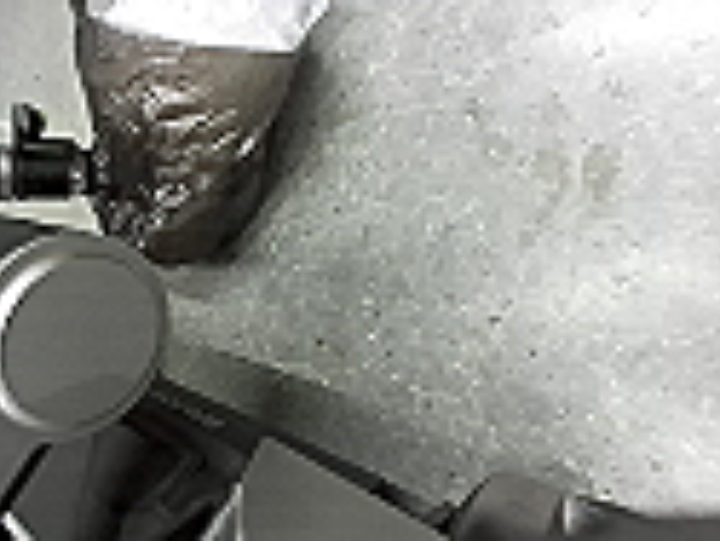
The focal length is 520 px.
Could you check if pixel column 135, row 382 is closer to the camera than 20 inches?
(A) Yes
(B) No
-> A
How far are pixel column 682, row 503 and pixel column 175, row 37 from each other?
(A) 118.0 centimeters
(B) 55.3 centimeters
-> B
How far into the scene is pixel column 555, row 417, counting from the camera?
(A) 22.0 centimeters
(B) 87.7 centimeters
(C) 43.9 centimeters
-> C
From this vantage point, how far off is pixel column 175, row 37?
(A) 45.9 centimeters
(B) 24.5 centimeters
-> A
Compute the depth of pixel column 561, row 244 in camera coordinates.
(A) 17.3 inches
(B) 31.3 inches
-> A
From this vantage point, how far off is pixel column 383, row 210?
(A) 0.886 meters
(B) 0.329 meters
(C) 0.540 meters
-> C
